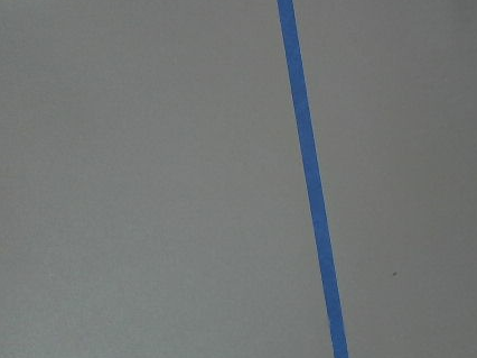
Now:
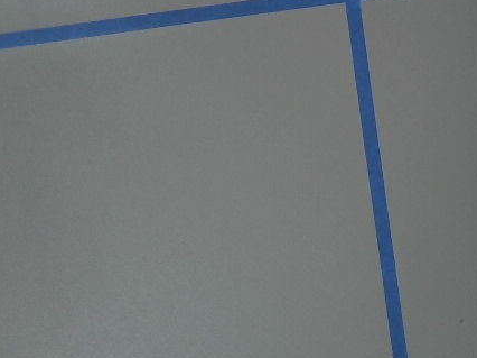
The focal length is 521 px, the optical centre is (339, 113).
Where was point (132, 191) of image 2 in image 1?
[50, 155]
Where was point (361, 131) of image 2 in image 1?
[289, 88]
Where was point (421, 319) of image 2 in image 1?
[355, 275]
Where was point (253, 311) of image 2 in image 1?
[184, 274]
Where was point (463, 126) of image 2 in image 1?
[393, 81]
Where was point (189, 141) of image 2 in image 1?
[109, 102]
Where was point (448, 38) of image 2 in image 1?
out of view
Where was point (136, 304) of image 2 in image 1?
[60, 272]
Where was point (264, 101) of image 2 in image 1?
[188, 59]
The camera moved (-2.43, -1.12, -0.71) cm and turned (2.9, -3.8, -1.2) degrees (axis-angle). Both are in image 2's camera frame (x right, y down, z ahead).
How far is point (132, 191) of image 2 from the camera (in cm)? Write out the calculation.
In image 1: (50, 155)
Lens distortion: small
Without the rotation = (50, 155) rotated by (-2.9, 3.8, 1.2) degrees = (91, 174)
Disparity in x = 91 − 132 = -41 px
Pixels from centre = 91 − 339 = -248 px
Depth = (focal length × move right − pixels from centre × move ahead) / disparity = (521 × (-2.43) − (-248) × (-0.71)) / (-41) = (-1266.03 − 176.08) / (-41) = -1442.11 / (-41) = 35.2 cm
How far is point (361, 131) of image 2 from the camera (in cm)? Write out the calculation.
In image 1: (289, 88)
Lens distortion: small
Without the rotation = (289, 88) rotated by (-2.9, 3.8, 1.2) degrees = (324, 114)
Disparity in x = 324 − 361 = -37 px
Pixels from centre = 324 − 339 = -15 px
Depth = (focal length × move right − pixels from centre × move ahead) / disparity = (521 × (-2.43) − (-15) × (-0.71)) / (-37) = (-1266.03 − 10.65) / (-37) = -1276.68 / (-37) = 34.5 cm
